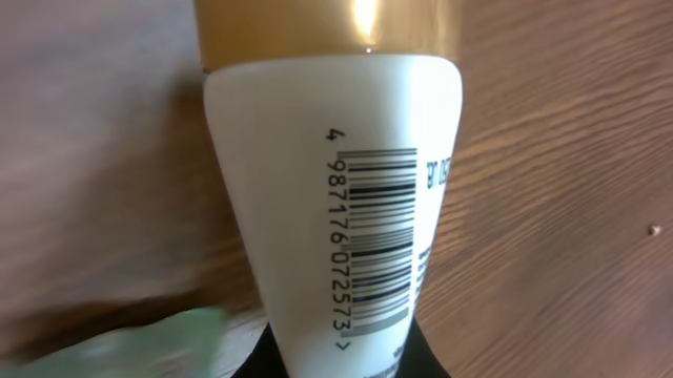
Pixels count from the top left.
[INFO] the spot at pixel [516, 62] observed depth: 22.6 centimetres
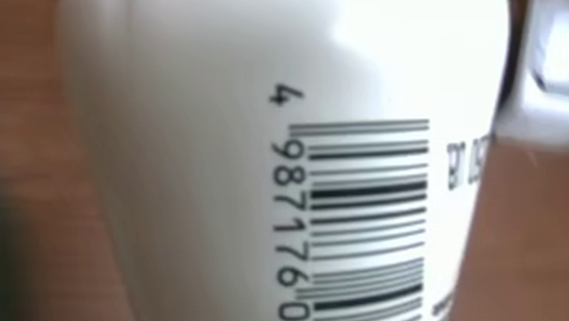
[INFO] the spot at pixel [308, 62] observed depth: 5.3 centimetres
